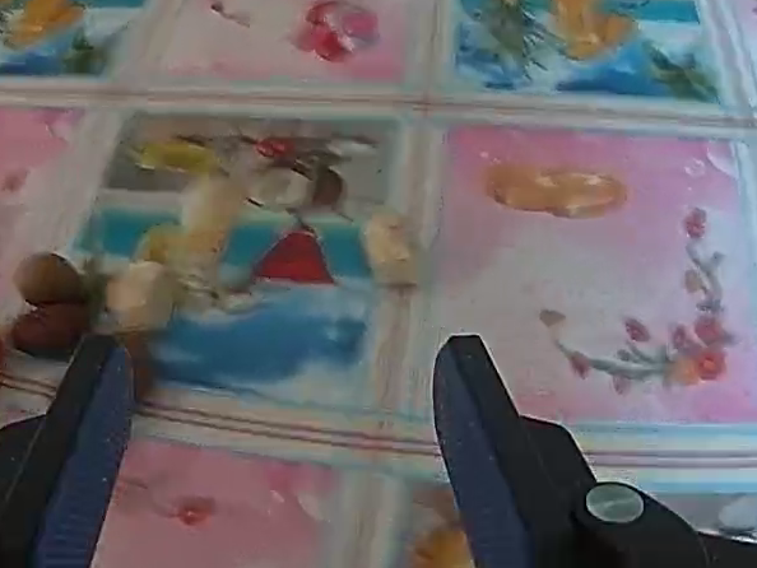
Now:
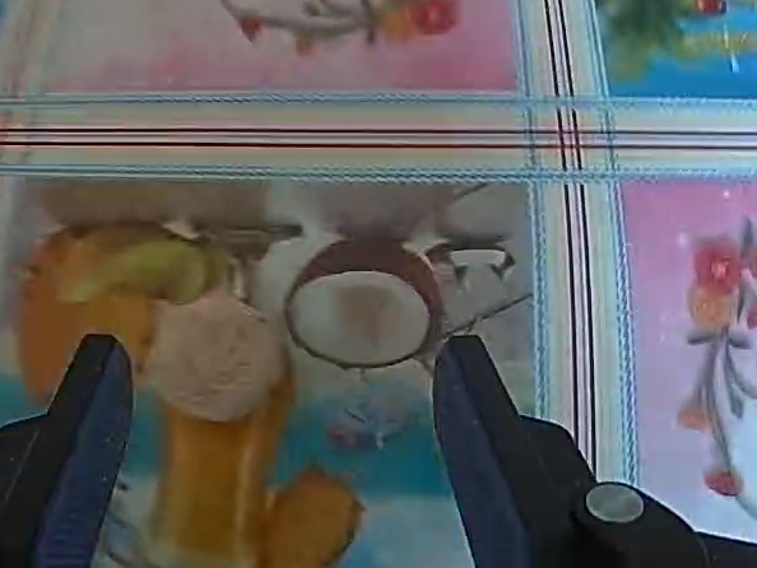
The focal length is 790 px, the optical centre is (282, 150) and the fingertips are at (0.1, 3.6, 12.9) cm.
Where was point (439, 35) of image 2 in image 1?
[713, 380]
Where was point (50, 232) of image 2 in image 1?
[435, 525]
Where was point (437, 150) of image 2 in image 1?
[714, 468]
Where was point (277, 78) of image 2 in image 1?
[602, 411]
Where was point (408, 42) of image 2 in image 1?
[692, 385]
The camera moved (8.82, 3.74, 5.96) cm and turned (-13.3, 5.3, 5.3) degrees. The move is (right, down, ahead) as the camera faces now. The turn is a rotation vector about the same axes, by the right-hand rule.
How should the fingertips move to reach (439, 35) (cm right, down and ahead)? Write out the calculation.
Same point in image 1: (713, 380)
Lens distortion: too large to triangulate
Depth by eye ≈ 19.3 cm
Right of the camera = (x - centre x) · depth / focal length = (439 - 282) · 19.3 / 790 = 3.8 cm
Down from the camera = (y - centre y) · depth / focal length = (35 - 150) · 19.3 / 790 = -2.8 cm
From the fingertips = (right, down, depth) - fingertips = (3.8, -2.8, 19.3) - (0.1, 3.6, 12.9) = (3.7, -6.4, 6.4) cm
Between the fingers? no
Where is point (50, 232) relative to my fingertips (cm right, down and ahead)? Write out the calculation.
Same point in image 1: (435, 525)
Lens distortion: too large to triangulate
Depth by eye ≈ 18.2 cm
Right of the camera ≈ -5.5 cm
Down from the camera ≈ 2.0 cm
From the fingertips = (right, down, depth) - fingertips = (-5.5, 2.0, 18.2) - (0.1, 3.6, 12.9) = (-5.6, -1.6, 5.3) cm
Between the fingers? no
